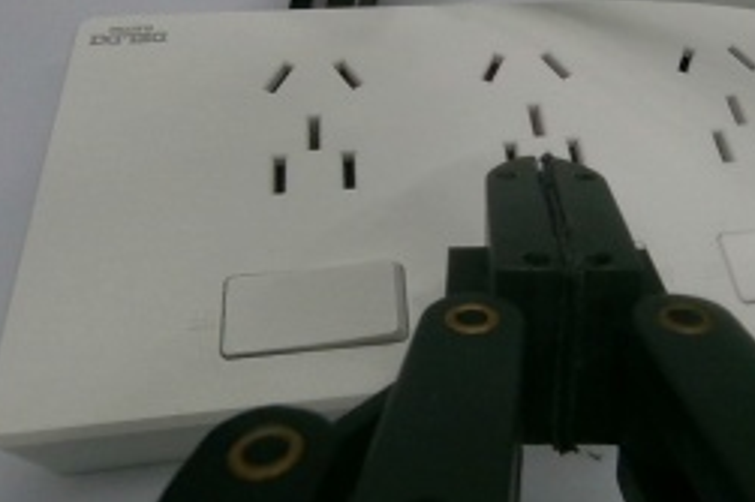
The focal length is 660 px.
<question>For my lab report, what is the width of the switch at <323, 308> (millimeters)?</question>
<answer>13 millimeters</answer>
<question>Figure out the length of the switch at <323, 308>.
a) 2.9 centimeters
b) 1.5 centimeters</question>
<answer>a) 2.9 centimeters</answer>
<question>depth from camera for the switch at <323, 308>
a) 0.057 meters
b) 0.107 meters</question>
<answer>b) 0.107 meters</answer>
